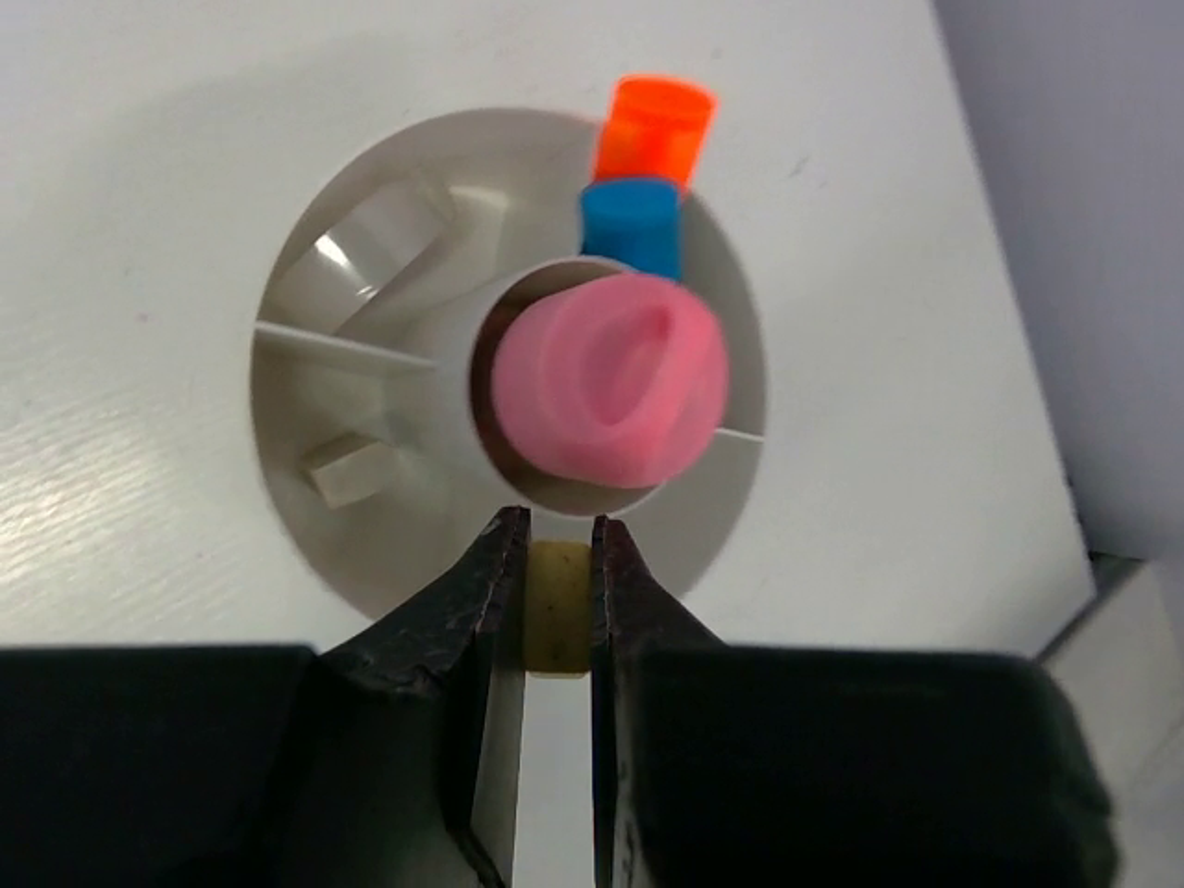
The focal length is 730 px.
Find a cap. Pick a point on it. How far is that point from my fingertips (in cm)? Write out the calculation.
Where the fingertips would meet: at (562, 532), depth ≈ 14.9 cm
Cap: at (626, 213), depth ≈ 18.2 cm
Forward = object depth - fingertip depth = 18.2 - 14.9 = 3.3 cm
Right of the fingertips ≈ 1.5 cm
Down from the fingertips ≈ -7.6 cm
Total distance = √(forward² + right² + down²) = √(3.3² + 1.5² + (-7.6)²) = 8.4 cm
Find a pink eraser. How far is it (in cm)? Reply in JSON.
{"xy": [611, 370], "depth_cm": 13.2}
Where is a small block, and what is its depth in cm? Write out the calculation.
Location: (346, 470)
Edge pixels: (312, 487), (392, 447)
Size in pixels = √((392 - 312)² + (487 - 447)²) = 89 px
Physical size ≈ 2.2 cm
Distance from the camera = focal length × physical size / size in pixels = 730 × 2.2 / 89 = 18.0 cm
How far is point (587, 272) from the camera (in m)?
0.169
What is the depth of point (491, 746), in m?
0.089
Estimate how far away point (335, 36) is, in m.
0.251
